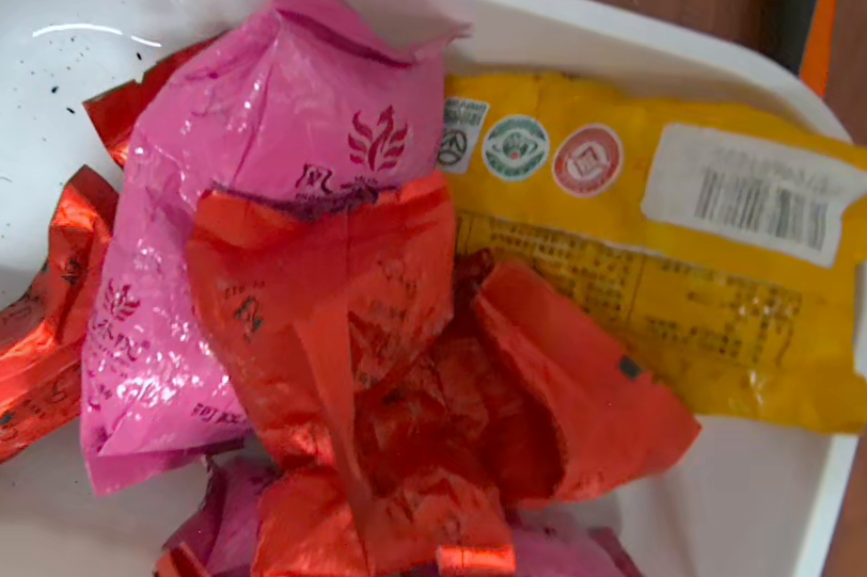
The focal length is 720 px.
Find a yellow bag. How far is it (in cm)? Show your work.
Pixel: (705, 220)
Opposite edges: (635, 356), (703, 101)
Span in pixels = sqrt((703 - 635)^2 + (356 - 101)^2) = 264 px
True span ≈ 5.3 cm
Depth = focal length * true span / span in pixels = 720 * 5.3 / 264 = 14.5 cm
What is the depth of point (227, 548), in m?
0.161
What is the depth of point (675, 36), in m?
0.156
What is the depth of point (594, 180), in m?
0.157
